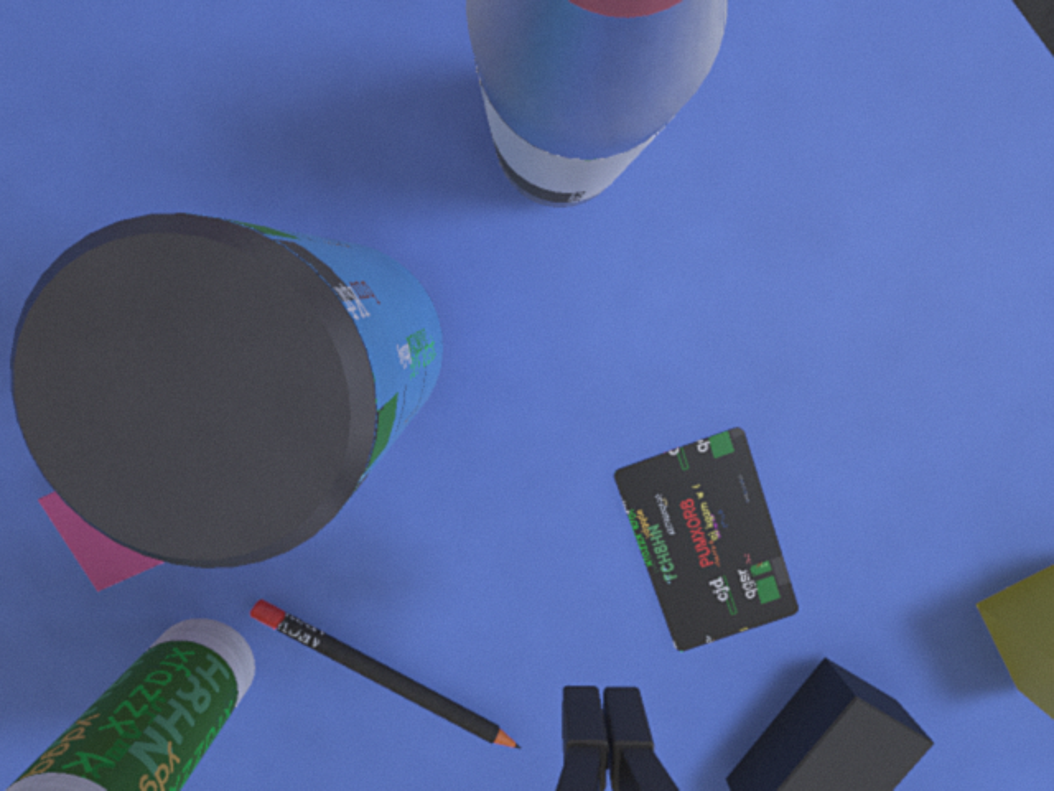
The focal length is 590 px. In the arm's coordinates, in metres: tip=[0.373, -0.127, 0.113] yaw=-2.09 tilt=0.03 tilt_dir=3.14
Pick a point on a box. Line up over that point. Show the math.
Box: at (834, 739)
Going straight down, the gripper lands at: (571, 541)
Gap right in the picture ≈ 0.104 m
Gap up in the picture ≈ -0.069 m
Picture right, in the arm's axes = (cos(yaw), sin(yaw)) = (cos(-2.09), sin(-2.09)) = (-0.496, -0.868)
Picture up, in the arm's axes = (-sin(yaw), cos(yaw)) = (0.868, -0.496)
Move = gap right × picture right + gap up × picture up = 0.104 × (-0.496, -0.868) + (-0.069) × (0.868, -0.496) = (-0.111, -0.056) m
Target = tip + move = (0.373, -0.127) + (-0.111, -0.056) = (0.262, -0.183) m
Length of the move = √((-0.111)² + (-0.056)²) = 0.124 m
Lined up to begin with (within 0.02 m)? 0.124 ≥ 0.02, so no
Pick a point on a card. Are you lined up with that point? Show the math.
Card: at (707, 539)
Going straight down, the gripper lands at: (571, 541)
Gap right in the picture ≈ 0.055 m
Gap up in the picture ≈ 0.002 m
Picture right, in the arm's axes = (cos(yaw), sin(yaw)) = (cos(-2.09), sin(-2.09)) = (-0.496, -0.868)
Picture up, in the arm's axes = (-sin(yaw), cos(yaw)) = (0.868, -0.496)
Move = gap right × picture right + gap up × picture up = 0.055 × (-0.496, -0.868) + 0.002 × (0.868, -0.496) = (-0.026, -0.049) m
Target = tip + move = (0.373, -0.127) + (-0.026, -0.049) = (0.347, -0.176) m
Length of the move = √((-0.026)² + (-0.049)²) = 0.055 m
Lined up (within 0.02 m)? 0.055 ≥ 0.02, so no
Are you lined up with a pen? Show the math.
Pen: at (379, 673)
Going straight down, the gripper lands at: (571, 541)
Gap right in the picture ≈ -0.077 m
Gap up in the picture ≈ -0.057 m
Picture right, in the arm's axes = (cos(yaw), sin(yaw)) = (cos(-2.09), sin(-2.09)) = (-0.496, -0.868)
Picture up, in the arm's axes = (-sin(yaw), cos(yaw)) = (0.868, -0.496)
Move = gap right × picture right + gap up × picture up = -0.077 × (-0.496, -0.868) + (-0.057) × (0.868, -0.496) = (-0.011, 0.095) m
Target = tip + move = (0.373, -0.127) + (-0.011, 0.095) = (0.362, -0.032) m
Length of the move = √((-0.011)² + 0.095²) = 0.096 m
Lined up (within 0.02 m)? 0.096 ≥ 0.02, so no
